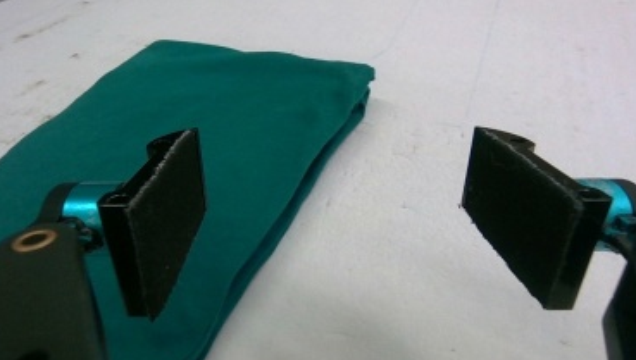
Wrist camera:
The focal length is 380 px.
what is distance of the surface at x=43, y=12 to the camera
Report lengths in centimetres. Answer in a sentence.
The surface at x=43, y=12 sits 47.3 cm from the camera.
What's the distance from my viewpoint to the surface at x=300, y=250 in centimetres? Answer in a sentence.
From where the picture was taken, the surface at x=300, y=250 is about 17.5 cm away.
What's the camera's distance to the surface at x=319, y=64 in centimetres? Answer in a sentence.
Seen from the camera, the surface at x=319, y=64 lies at a depth of 26.4 cm.
camera to the surface at x=133, y=254 distance pls
Report lengths in centimetres. Answer in a sentence.
From the lens, the surface at x=133, y=254 is about 7.2 cm away.
I need the depth offset of the surface at x=457, y=335 relative to the surface at x=83, y=314, please. Report lengths in centimetres. Answer in a sentence.
The surface at x=457, y=335 is more remote from the camera than the surface at x=83, y=314 by 9.0 cm.
depth of the surface at x=142, y=207
Report lengths in centimetres. Answer in a sentence.
The camera sees the surface at x=142, y=207 at a depth of 7.4 cm.
